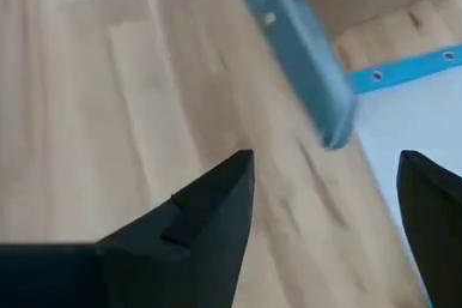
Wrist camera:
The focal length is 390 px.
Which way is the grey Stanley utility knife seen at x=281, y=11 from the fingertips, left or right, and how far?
1.4 centimeters left
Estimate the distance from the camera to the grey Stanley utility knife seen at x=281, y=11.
18.3 centimeters
